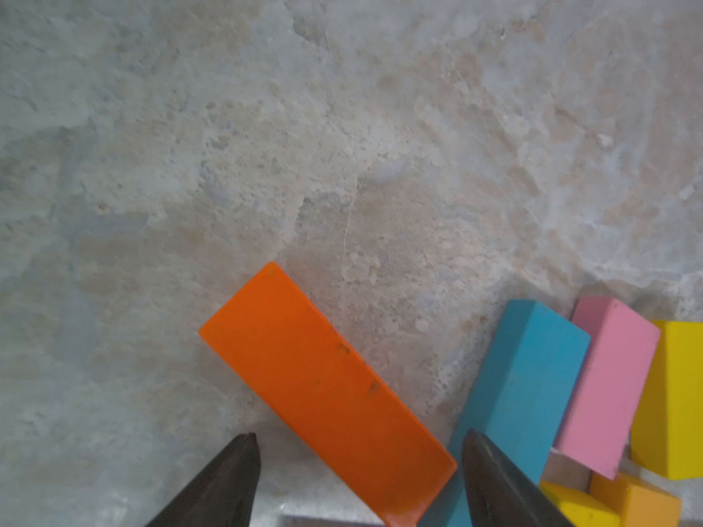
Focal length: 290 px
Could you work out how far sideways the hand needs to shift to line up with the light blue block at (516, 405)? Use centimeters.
5 cm to the right.
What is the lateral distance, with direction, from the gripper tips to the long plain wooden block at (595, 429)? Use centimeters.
9 cm to the right.
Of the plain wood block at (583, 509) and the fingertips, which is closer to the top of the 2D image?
The fingertips.
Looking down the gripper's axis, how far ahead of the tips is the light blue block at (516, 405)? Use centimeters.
1 cm.
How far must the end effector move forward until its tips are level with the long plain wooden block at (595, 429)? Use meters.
0.01 m.
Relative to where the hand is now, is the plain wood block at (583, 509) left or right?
Right.
